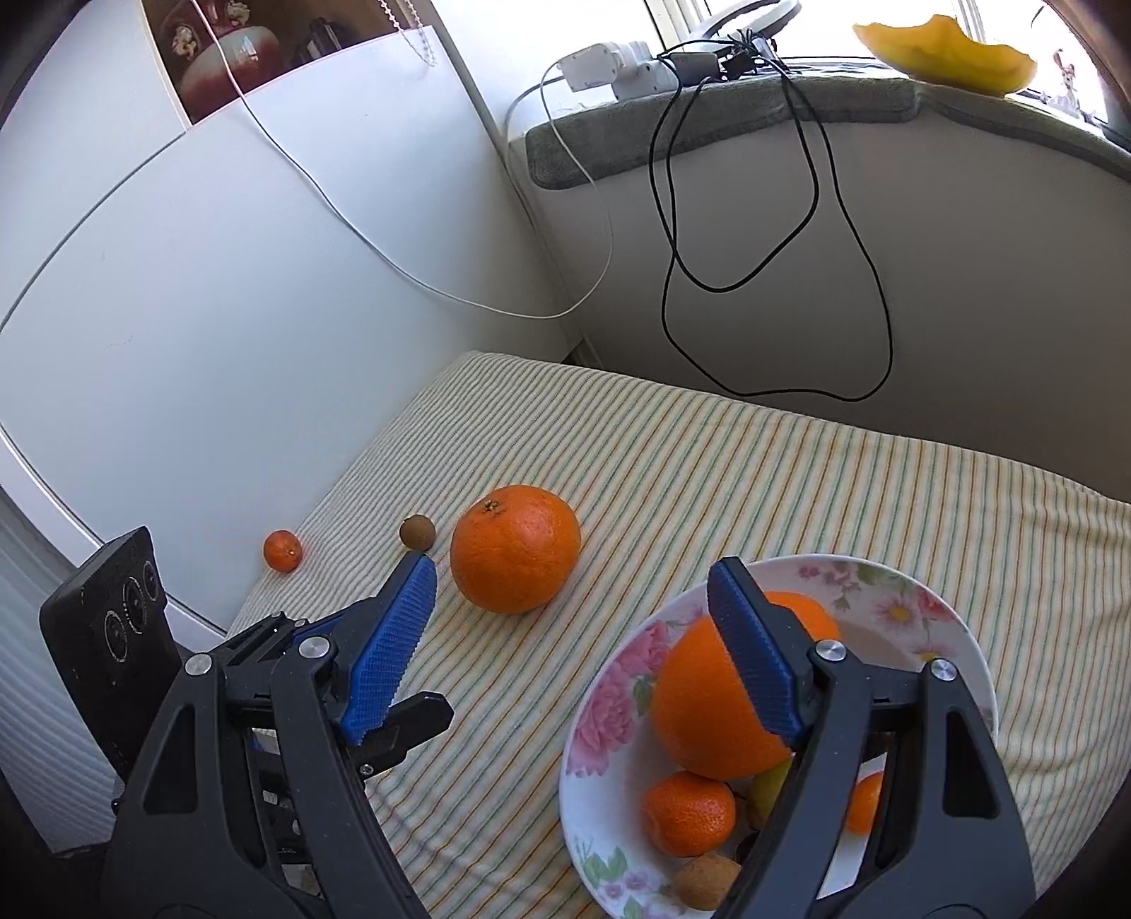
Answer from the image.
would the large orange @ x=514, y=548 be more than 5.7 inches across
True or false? false
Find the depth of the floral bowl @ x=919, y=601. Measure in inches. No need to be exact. 5 inches
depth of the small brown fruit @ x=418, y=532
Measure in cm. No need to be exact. 28 centimeters
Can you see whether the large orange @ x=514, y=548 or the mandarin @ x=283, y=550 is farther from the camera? the mandarin
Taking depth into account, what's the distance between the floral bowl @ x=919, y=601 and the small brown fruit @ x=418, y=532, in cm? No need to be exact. 29 centimeters
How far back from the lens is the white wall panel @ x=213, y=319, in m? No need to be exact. 0.28 meters
